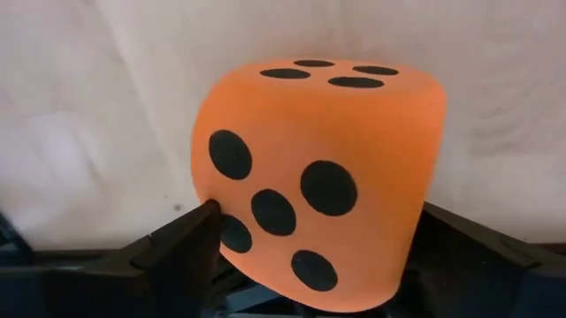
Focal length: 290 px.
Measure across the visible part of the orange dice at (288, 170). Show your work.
Actual span ~ 7.4 cm
Edge pixels: (192, 147), (423, 202)
Span in the image = sqrt((423 - 192)**2 + (202 - 147)**2) = 237 px
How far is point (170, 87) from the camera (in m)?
0.166
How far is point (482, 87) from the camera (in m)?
0.137
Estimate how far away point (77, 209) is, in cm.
23.3
